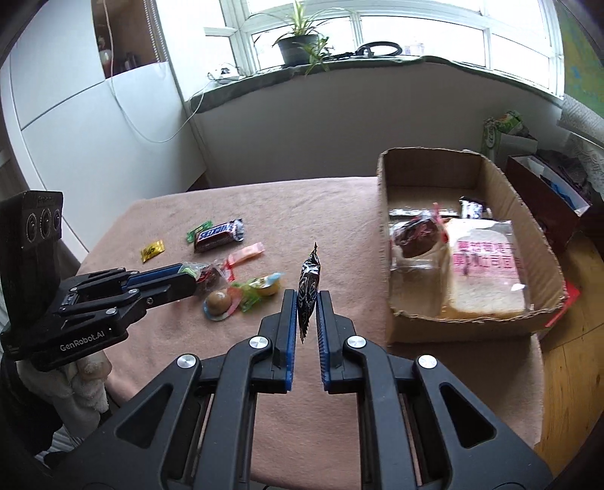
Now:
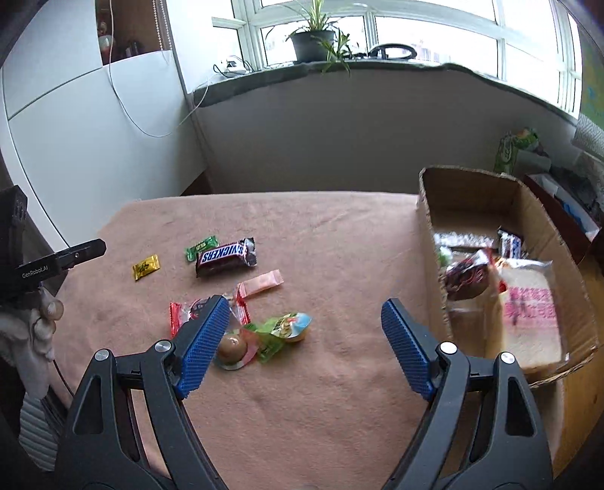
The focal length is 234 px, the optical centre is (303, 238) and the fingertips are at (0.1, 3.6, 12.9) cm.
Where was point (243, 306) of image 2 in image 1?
[230, 270]
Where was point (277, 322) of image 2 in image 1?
[254, 279]
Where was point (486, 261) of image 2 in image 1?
[432, 218]
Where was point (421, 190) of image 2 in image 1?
[380, 169]
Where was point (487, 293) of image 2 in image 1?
[437, 248]
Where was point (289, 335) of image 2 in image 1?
[263, 286]
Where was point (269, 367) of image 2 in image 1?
[249, 316]
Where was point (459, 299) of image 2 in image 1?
[411, 256]
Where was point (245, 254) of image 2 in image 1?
[234, 231]
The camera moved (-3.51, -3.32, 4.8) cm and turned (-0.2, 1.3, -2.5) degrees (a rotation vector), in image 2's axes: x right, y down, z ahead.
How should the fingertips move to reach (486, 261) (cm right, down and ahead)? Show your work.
Match in image 1: (432, 218)
Lens distortion: too large to triangulate
Estimated depth ~ 14.5 cm
Right of the camera ~ 14.9 cm
Down from the camera ~ 1.8 cm
Offset = (right, down, depth) - fingertips = (14.9, 1.8, 14.5) - (0.1, 3.6, 12.9) = (14.8, -1.8, 1.6) cm
If I closed now, would that point be between the fingertips? no
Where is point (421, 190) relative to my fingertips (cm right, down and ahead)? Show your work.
Match in image 1: (380, 169)
Lens distortion: too large to triangulate
Estimated depth ~ 22.7 cm
Right of the camera ~ 12.8 cm
Down from the camera ~ -5.2 cm
Offset = (right, down, depth) - fingertips = (12.8, -5.2, 22.7) - (0.1, 3.6, 12.9) = (12.7, -8.8, 9.8) cm
If I closed now, would that point be between the fingertips? no
